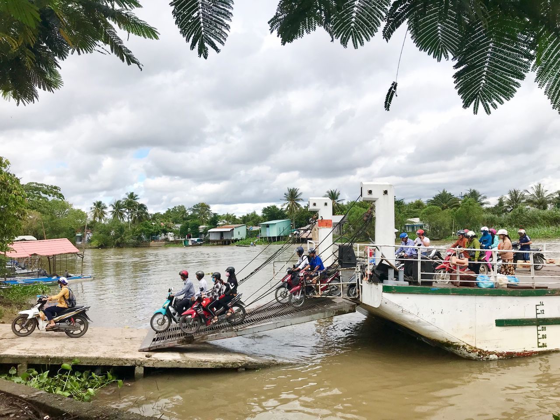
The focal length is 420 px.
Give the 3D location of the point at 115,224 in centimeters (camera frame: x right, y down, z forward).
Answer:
(-2745, 245, 7069)

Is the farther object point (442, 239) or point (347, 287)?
point (442, 239)

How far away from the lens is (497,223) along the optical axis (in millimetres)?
37688

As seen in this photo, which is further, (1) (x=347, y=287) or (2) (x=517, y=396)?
(1) (x=347, y=287)

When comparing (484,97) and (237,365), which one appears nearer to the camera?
(484,97)

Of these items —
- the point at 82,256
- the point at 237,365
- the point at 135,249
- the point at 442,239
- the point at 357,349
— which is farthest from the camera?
the point at 135,249

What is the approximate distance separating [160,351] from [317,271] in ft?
11.8

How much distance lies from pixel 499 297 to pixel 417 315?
153 cm

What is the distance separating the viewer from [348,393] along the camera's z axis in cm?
666

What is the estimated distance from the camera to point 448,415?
5777 mm

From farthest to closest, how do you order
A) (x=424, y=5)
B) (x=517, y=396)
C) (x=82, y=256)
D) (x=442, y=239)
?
(x=442, y=239)
(x=82, y=256)
(x=517, y=396)
(x=424, y=5)

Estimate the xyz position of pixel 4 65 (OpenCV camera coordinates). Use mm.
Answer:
(-1497, -783, 2299)

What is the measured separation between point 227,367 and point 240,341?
7.80 feet

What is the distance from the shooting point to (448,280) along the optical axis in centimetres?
728

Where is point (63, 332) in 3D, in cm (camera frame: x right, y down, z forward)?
(-460, 261, 899)

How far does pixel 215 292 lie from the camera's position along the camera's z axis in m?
8.38

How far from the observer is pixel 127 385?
697cm

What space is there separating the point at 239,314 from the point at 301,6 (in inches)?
298

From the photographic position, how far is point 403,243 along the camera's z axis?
30.7 ft

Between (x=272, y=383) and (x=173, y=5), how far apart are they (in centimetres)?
678

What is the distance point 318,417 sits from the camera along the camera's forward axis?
5.85 meters

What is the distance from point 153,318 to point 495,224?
3662 cm

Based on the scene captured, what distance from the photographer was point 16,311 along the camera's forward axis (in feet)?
40.9
